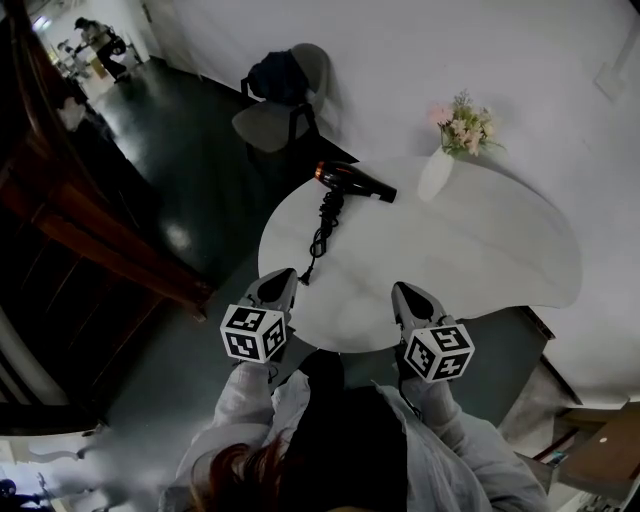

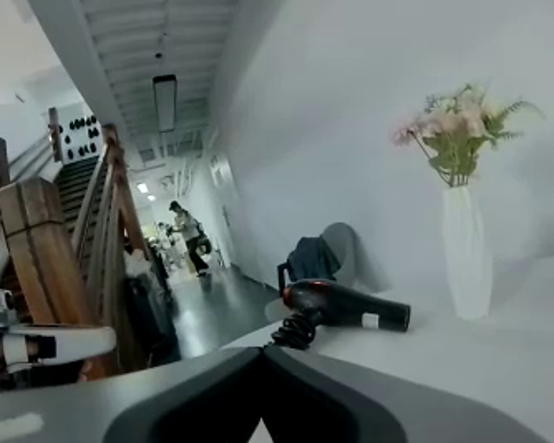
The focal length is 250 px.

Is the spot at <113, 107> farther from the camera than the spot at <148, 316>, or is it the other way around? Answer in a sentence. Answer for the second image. The spot at <113, 107> is the more distant one.
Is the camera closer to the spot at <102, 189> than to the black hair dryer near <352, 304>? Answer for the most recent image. No
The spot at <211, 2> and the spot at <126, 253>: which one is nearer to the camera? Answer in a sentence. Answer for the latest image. The spot at <211, 2> is closest.
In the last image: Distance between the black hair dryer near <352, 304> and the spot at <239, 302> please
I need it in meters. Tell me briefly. ~2.54 metres
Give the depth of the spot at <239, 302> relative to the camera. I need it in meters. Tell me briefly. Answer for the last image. 2.75 metres.
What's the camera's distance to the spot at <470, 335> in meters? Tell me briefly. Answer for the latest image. 0.29 metres.
